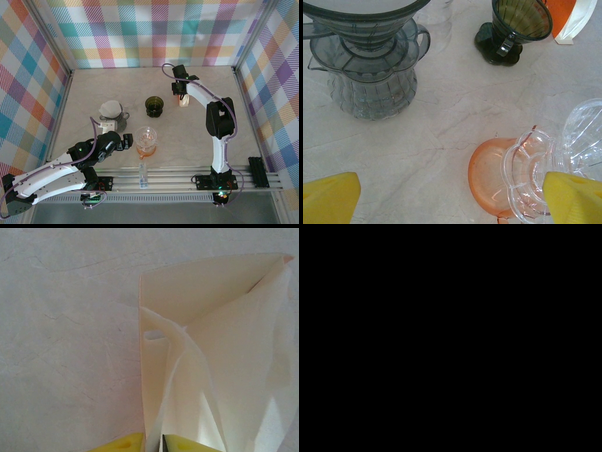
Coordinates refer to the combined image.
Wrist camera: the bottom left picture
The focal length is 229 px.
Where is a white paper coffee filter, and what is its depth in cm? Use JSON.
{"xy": [223, 353], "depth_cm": 18.4}
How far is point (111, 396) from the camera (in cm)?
17.8
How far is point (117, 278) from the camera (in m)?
0.19
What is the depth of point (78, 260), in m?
0.19
